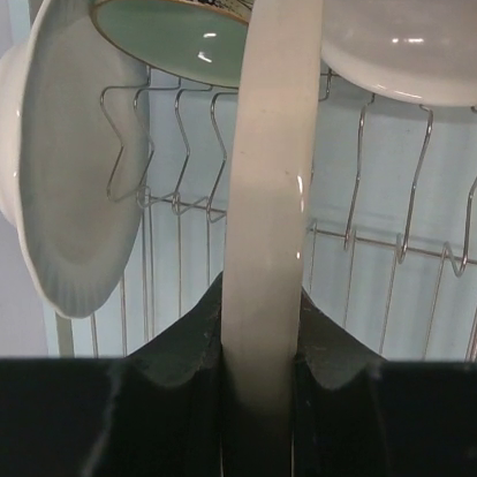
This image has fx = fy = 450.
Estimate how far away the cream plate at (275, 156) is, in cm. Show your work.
True size ≈ 1.5 cm
Edge pixels: (227, 221), (305, 226)
Apparent size = √((305 - 227)² + (226 - 221)²) = 78 px
Depth = focal length · true size / apparent size = 450 · 1.5 / 78 = 8.7 cm
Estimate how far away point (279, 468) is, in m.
0.085
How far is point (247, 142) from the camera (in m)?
0.085
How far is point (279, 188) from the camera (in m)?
0.083
